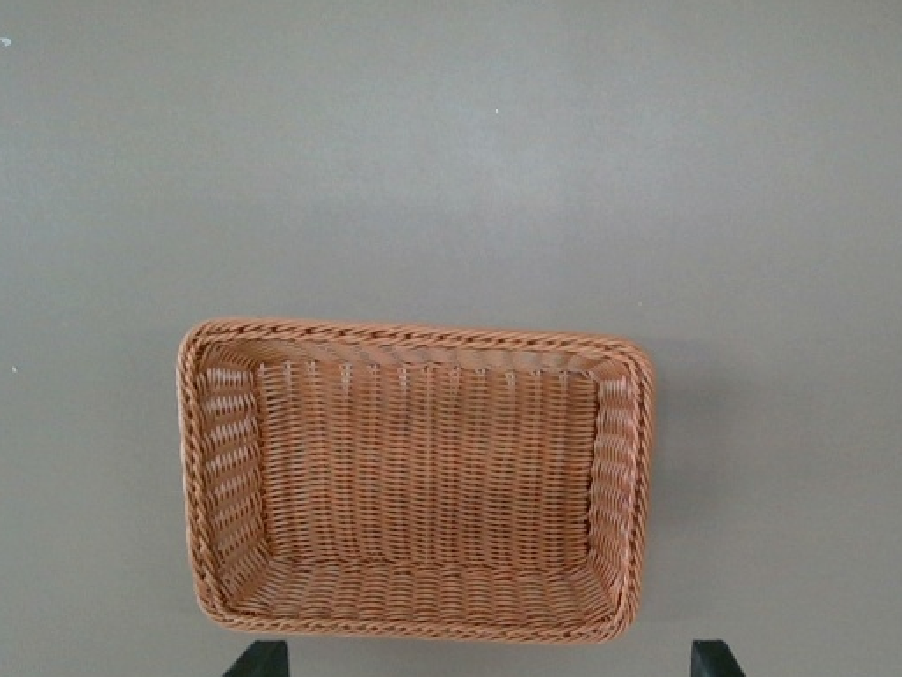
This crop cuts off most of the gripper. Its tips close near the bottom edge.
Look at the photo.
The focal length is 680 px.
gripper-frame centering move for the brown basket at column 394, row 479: left: 11 cm / down: 4 cm
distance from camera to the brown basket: 56 cm
